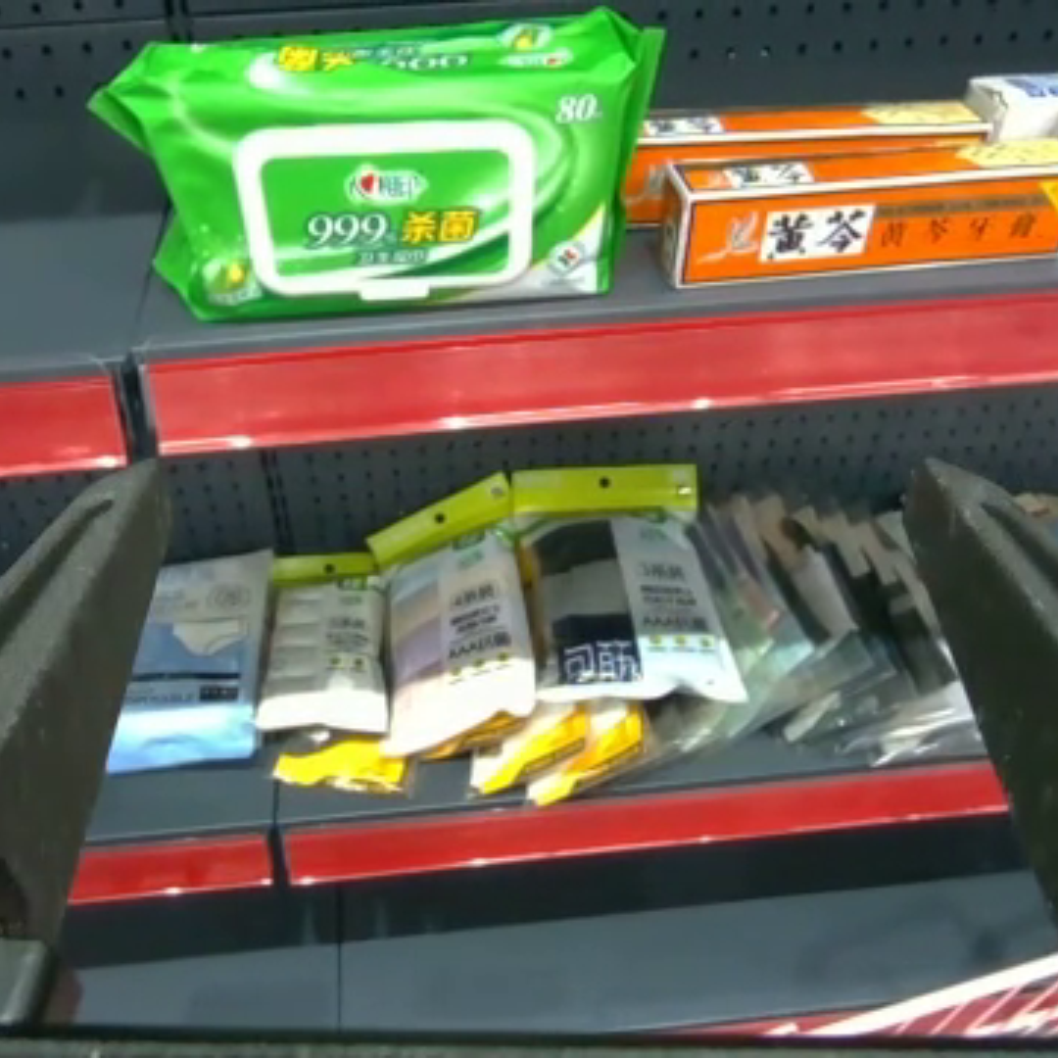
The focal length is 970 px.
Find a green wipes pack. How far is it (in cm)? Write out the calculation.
Location: (392, 163)
Endpoints: (169, 185), (629, 148)
Size in the image = √((629 − 169)² + (185 − 148)²) = 461 px
Actual size ≈ 18.0 cm
Depth = focal length × actual size / size in the image = 970 × 18.0 / 461 = 37.9 cm
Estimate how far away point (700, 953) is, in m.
1.00
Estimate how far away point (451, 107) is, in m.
0.36
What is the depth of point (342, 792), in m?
0.72
